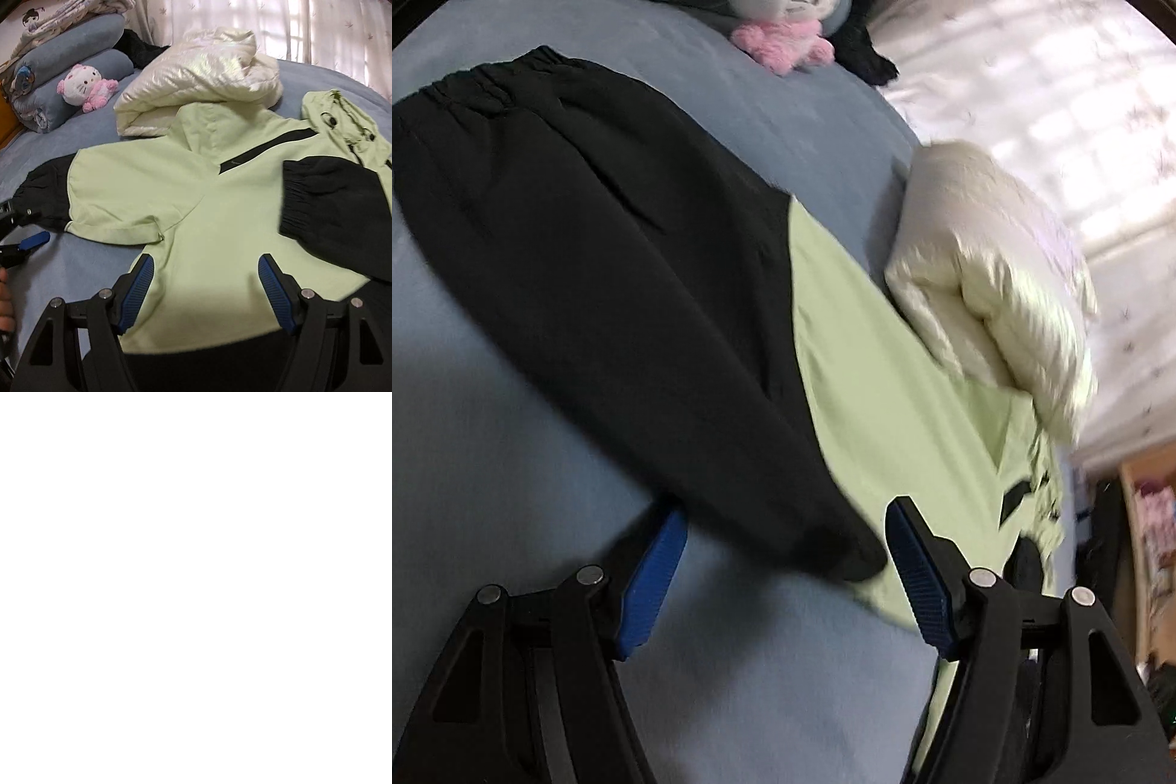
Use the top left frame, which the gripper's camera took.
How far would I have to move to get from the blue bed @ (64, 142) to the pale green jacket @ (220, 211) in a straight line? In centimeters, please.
48.1 cm
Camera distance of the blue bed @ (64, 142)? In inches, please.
15.9 in
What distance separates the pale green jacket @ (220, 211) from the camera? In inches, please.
7.4 in
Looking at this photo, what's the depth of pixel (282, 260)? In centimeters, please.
14.9 cm
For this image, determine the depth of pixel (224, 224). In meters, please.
0.178 m
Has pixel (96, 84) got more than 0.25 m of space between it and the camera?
Yes
